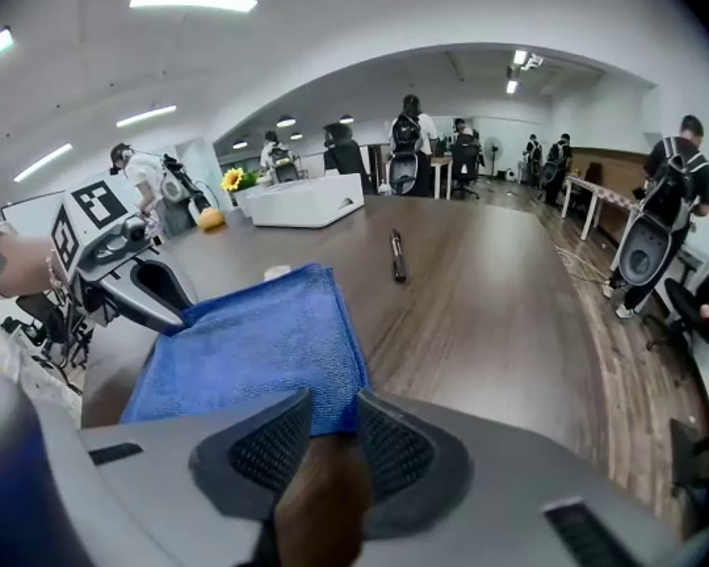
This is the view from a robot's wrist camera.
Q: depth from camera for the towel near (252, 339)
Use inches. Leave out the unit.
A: 5.5
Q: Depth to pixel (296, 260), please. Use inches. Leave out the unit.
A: 11.5
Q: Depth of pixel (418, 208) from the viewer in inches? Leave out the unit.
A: 18.2
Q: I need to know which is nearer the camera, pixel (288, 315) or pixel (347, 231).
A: pixel (288, 315)
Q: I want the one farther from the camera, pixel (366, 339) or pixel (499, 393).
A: pixel (366, 339)
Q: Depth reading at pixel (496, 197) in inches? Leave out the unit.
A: 132.5
